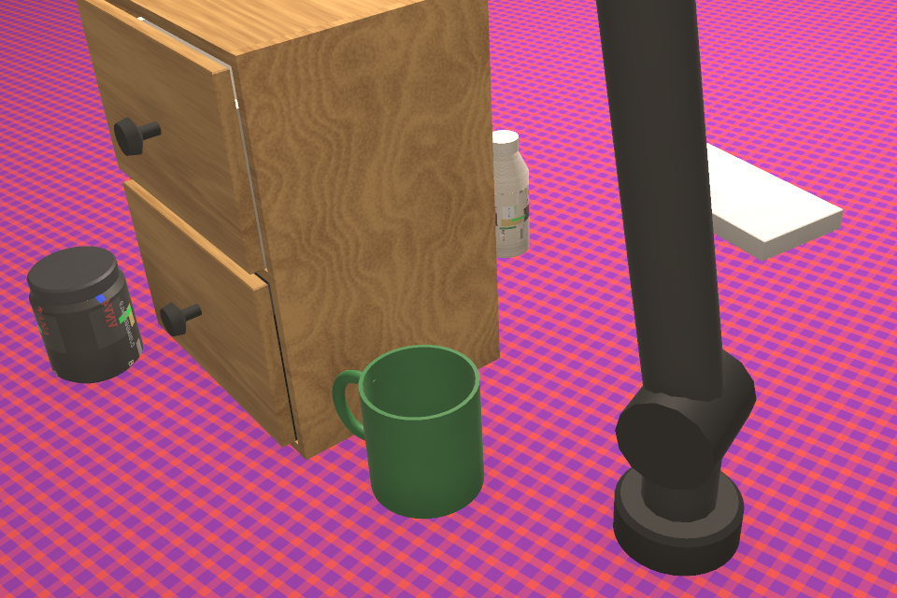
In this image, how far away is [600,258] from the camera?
3.375ft

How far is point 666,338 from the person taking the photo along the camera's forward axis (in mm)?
612

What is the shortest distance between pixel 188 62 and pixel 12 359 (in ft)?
1.365

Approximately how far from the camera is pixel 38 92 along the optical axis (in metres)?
1.480

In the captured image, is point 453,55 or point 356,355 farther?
point 356,355

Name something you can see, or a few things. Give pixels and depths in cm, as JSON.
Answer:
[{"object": "box", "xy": [763, 208], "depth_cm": 104.7}, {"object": "bottle", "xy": [510, 195], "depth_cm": 100.1}]

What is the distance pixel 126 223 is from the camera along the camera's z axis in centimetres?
114.1

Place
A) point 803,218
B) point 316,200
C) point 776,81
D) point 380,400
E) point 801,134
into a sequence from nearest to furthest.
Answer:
point 316,200, point 380,400, point 803,218, point 801,134, point 776,81

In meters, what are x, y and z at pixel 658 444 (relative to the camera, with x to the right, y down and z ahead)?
(0.130, 0.090, 0.643)

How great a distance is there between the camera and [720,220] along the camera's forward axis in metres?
1.040

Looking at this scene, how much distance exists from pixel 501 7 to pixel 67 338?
1043 millimetres

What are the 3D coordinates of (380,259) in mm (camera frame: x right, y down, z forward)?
(-50, -29, 767)

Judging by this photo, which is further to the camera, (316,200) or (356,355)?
(356,355)

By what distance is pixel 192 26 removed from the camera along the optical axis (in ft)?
2.220

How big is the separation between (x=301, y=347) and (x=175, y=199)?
0.492 ft

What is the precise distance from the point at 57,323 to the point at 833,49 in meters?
1.109

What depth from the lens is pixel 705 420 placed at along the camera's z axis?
2.045 ft

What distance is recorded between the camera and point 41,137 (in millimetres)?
1348
